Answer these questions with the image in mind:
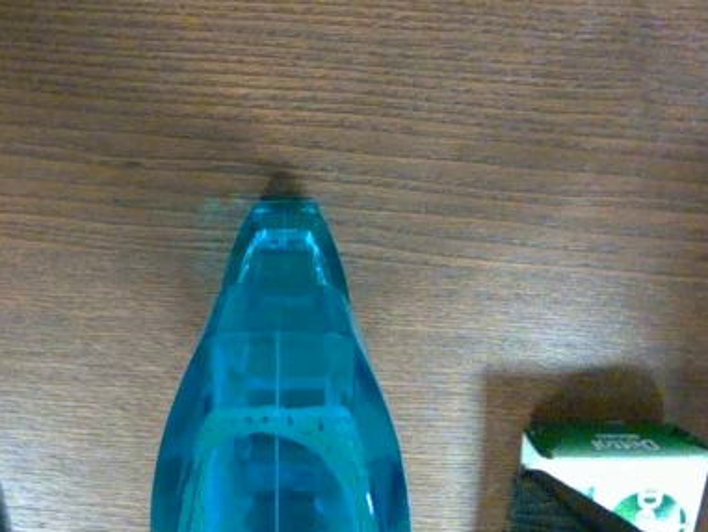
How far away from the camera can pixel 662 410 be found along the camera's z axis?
0.235 m

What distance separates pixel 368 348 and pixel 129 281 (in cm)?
8.8

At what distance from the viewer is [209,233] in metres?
0.202

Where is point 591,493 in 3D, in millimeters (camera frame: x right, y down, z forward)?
(77, 75, 208)

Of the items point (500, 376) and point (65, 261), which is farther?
point (500, 376)

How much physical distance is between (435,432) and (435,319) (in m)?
0.045

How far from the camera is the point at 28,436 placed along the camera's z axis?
213 millimetres

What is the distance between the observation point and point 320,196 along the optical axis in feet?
0.664

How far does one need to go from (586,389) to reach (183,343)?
0.481ft

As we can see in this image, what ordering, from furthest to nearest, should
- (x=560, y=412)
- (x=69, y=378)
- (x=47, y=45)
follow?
(x=560, y=412), (x=69, y=378), (x=47, y=45)

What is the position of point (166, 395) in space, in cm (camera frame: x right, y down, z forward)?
(-6.9, 4.8, 21.4)

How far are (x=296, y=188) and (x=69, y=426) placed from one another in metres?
0.124

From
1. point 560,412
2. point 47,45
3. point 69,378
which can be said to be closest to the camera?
point 47,45

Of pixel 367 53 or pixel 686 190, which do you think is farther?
pixel 686 190

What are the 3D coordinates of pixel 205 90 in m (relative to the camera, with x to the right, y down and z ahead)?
(-0.048, -0.056, 0.191)

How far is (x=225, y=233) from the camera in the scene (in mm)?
203

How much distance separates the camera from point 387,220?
0.207m

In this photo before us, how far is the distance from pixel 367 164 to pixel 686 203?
10.6 cm

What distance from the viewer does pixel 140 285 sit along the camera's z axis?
0.204 metres

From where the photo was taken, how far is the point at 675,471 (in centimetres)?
21.0

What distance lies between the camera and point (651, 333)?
0.743 ft

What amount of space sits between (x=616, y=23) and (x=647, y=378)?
12.1 cm

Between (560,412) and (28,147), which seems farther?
(560,412)
